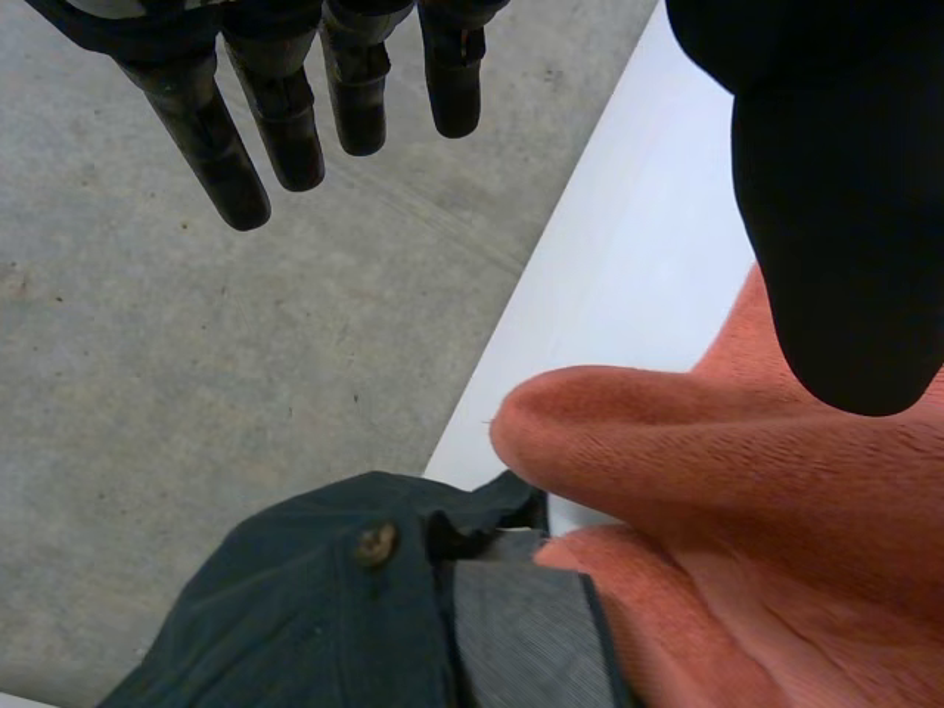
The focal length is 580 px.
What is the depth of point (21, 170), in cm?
49.5
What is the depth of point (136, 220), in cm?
52.4
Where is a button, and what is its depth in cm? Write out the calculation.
Pixel: (375, 549)
Opposite edges: (376, 528), (376, 567)
Apparent span = 567 - 528 = 39 px
Real span ~ 1.4 cm
Distance from the camera = focal length * real span / apparent span = 580 * 1.4 / 39 = 20.8 cm
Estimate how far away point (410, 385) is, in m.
0.614
